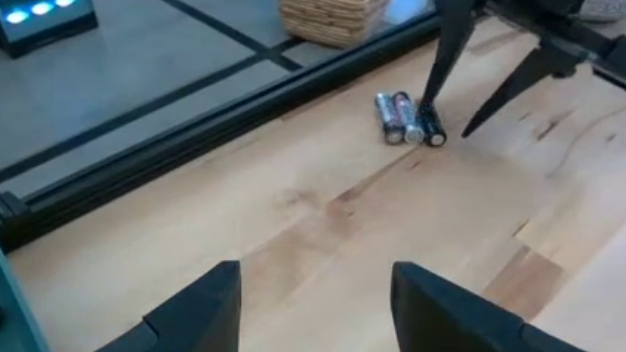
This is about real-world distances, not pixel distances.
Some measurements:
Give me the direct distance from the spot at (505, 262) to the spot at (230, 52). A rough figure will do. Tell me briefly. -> That's roughly 81 inches.
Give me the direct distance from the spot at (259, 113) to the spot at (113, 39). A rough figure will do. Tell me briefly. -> That's roughly 88 inches.
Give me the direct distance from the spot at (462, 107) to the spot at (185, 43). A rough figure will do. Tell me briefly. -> That's roughly 82 inches.
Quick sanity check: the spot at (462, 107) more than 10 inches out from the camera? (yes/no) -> yes
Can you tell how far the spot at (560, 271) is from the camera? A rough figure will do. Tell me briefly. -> Close to 11 inches.
